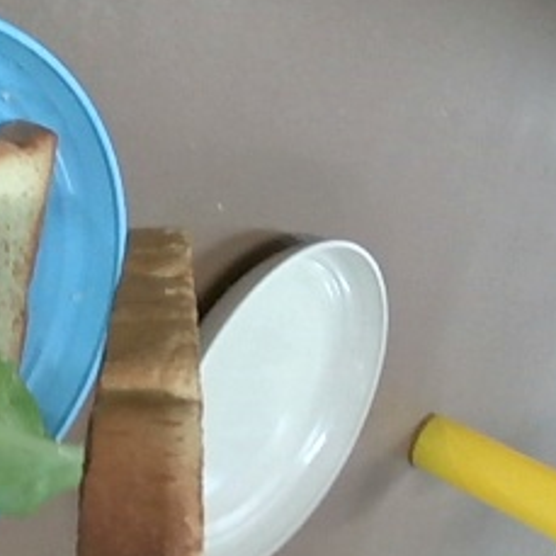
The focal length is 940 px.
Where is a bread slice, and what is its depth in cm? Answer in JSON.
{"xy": [142, 486], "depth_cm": 13.7}
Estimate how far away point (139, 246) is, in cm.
18.9
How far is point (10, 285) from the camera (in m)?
0.328
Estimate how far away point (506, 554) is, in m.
1.170
